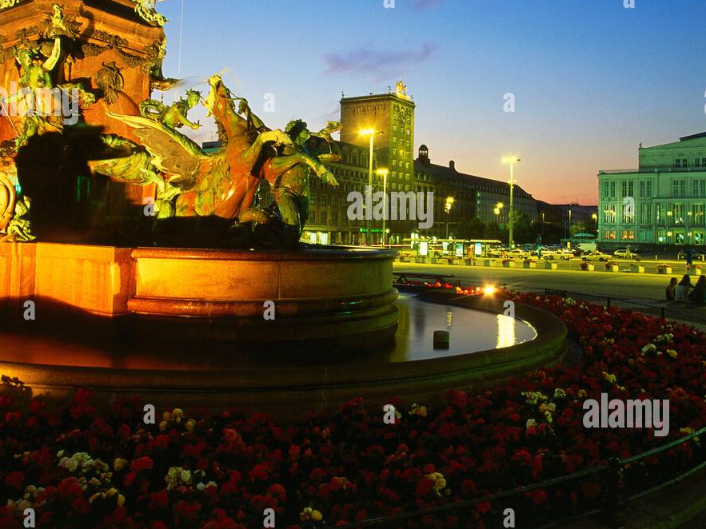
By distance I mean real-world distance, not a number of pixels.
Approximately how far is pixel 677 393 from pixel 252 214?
23.0 ft

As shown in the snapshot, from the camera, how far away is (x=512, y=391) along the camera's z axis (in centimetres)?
651

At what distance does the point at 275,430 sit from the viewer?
17.2ft

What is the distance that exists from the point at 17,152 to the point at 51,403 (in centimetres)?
663

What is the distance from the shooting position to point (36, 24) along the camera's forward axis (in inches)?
527

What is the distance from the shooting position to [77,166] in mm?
11816

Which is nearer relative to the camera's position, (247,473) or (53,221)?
(247,473)

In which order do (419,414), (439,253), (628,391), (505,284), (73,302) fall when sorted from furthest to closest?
1. (439,253)
2. (505,284)
3. (73,302)
4. (628,391)
5. (419,414)

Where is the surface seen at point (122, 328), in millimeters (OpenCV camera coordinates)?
(-3148, 867, 8339)

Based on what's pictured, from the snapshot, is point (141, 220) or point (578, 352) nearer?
point (578, 352)

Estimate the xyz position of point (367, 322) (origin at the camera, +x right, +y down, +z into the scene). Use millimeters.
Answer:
(230, 884, 9047)

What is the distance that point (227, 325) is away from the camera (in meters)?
8.06

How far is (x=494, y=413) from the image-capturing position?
5.90 meters

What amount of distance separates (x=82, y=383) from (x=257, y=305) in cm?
268

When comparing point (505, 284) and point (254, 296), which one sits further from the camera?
point (505, 284)

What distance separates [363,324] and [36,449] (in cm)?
490

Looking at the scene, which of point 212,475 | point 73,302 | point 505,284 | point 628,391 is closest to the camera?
point 212,475

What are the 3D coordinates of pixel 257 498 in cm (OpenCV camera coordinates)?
(-65, 161, 416)

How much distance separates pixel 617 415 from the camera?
246 inches

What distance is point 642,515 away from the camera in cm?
472

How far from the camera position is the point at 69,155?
11.4 meters

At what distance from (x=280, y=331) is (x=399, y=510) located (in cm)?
410

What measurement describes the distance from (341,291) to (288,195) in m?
2.71
